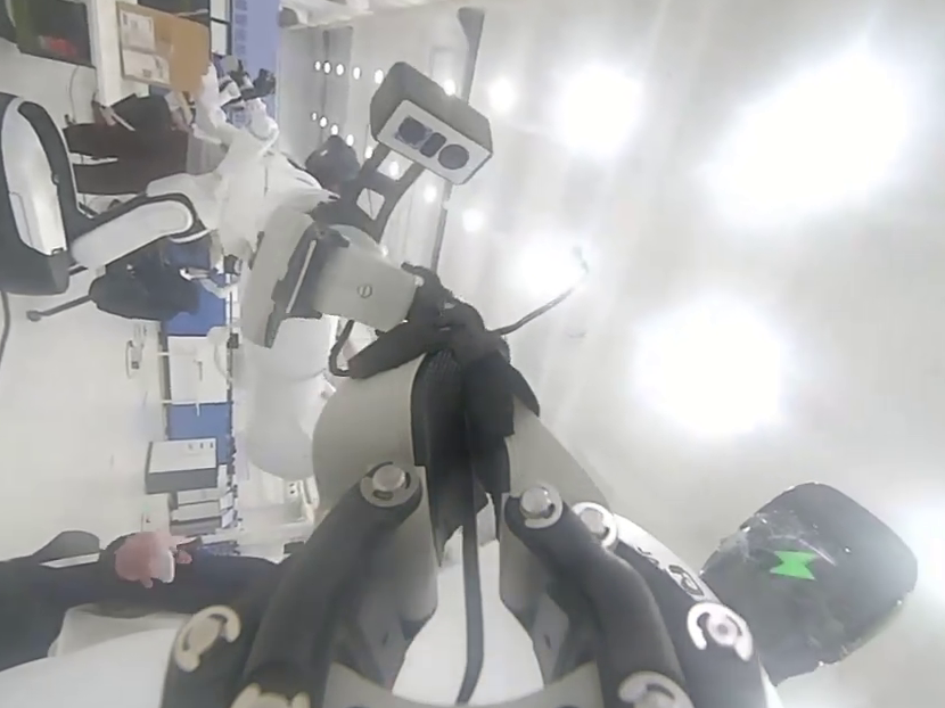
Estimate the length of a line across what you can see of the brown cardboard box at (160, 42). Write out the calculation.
Actual size ~ 23.3 cm
Endpoints: (150, 83), (168, 14)
Size in pixels = sqrt((168 - 150)**2 + (83 - 14)**2) = 71 px
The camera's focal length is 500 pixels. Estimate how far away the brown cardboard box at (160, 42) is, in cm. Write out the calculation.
Depth = focal length * actual size / size in pixels = 500 * 23.3 / 71 = 164.1 cm
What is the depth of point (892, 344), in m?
3.463
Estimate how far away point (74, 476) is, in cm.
303.6
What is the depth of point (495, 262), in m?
5.934
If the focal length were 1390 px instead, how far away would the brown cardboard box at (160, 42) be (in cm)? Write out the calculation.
Depth = focal length * actual size / size in pixels = 1390 * 23.3 / 71 = 456.2 cm
